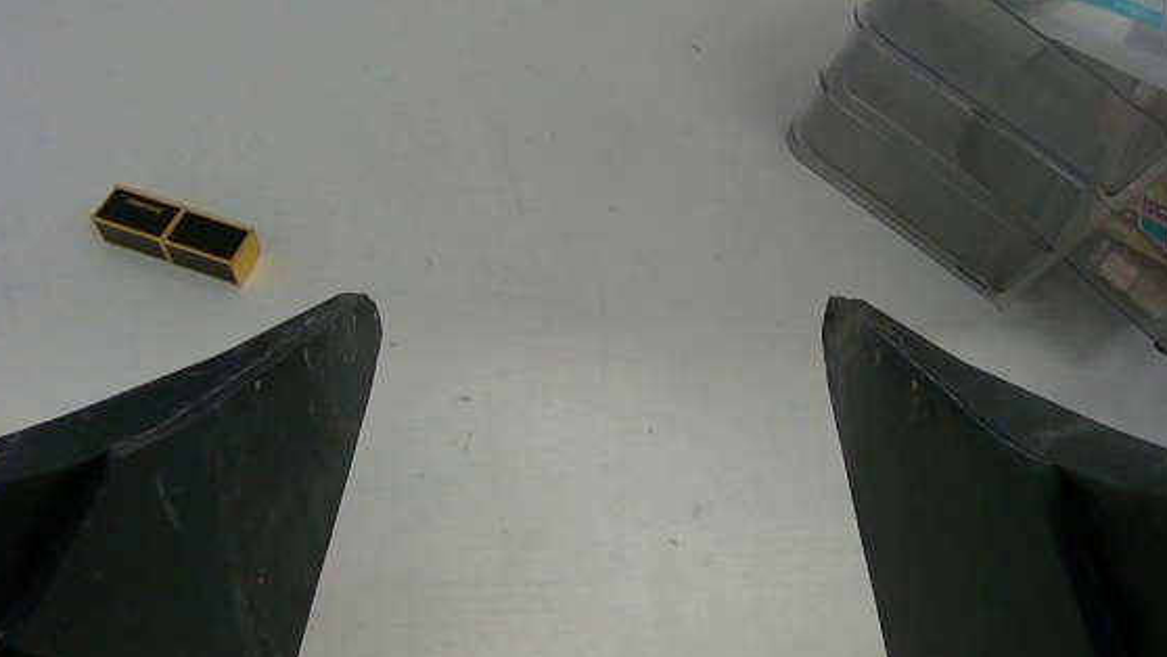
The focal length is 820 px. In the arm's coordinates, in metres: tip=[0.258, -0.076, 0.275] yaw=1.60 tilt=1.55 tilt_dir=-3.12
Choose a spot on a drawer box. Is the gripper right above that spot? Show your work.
Drawer box: at (1061, 70)
Going straight down, the gripper lands at: (475, 626)
Error right in the picture ≈ 0.275 m
Error up in the picture ≈ 0.265 m
Picture right, in the arm's axes = (cos(yaw), sin(yaw)) = (cos(1.60), sin(1.60)) = (-0.029, 1.000)
Picture up, in the arm's axes = (-sin(yaw), cos(yaw)) = (-1.000, -0.029)
Move = error right * picture right + error up * picture up = 0.275 * (-0.029, 1.000) + 0.265 * (-1.000, -0.029) = (-0.273, 0.267) m
New position = tip + move = (0.258, -0.076) + (-0.273, 0.267) = (-0.015, 0.191) m
Distance to move = sqrt((-0.273)^2 + 0.267^2) = 0.382 m
Lined up (within 0.02 m)? 0.382 >= 0.02, so no
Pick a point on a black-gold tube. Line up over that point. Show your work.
Black-gold tube: at (174, 239)
Going straight down, the gripper lands at: (475, 626)
Error right in the picture ≈ -0.168 m
Error up in the picture ≈ 0.159 m
Picture right, in the arm's axes = (cos(yaw), sin(yaw)) = (cos(1.60), sin(1.60)) = (-0.029, 1.000)
Picture up, in the arm's axes = (-sin(yaw), cos(yaw)) = (-1.000, -0.029)
Move = error right * picture right + error up * picture up = -0.168 * (-0.029, 1.000) + 0.159 * (-1.000, -0.029) = (-0.154, -0.173) m
New position = tip + move = (0.258, -0.076) + (-0.154, -0.173) = (0.104, -0.249) m
Distance to move = sqrt((-0.154)^2 + (-0.173)^2) = 0.232 m
Lined up before moving (within 0.02 m)? 0.232 >= 0.02, so no
